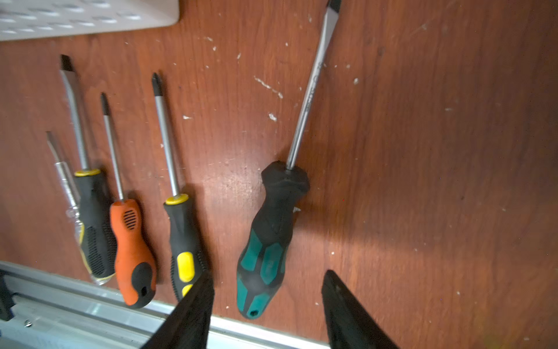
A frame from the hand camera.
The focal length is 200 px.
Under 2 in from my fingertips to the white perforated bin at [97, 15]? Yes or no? No
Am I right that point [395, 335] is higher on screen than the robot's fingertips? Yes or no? No
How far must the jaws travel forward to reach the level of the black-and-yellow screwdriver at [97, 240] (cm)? Around 5.2 cm
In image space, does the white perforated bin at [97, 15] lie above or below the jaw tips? Above
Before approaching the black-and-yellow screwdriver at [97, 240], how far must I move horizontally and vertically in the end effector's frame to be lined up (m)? Left: 0.129 m, then down: 0.025 m
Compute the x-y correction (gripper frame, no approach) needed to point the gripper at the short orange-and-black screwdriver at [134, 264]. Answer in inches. Left: 4.0 in, then down: 1.6 in
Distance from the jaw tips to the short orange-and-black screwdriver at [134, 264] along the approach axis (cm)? Around 4.3 cm
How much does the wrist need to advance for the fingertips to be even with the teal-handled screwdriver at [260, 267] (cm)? Around 1.4 cm
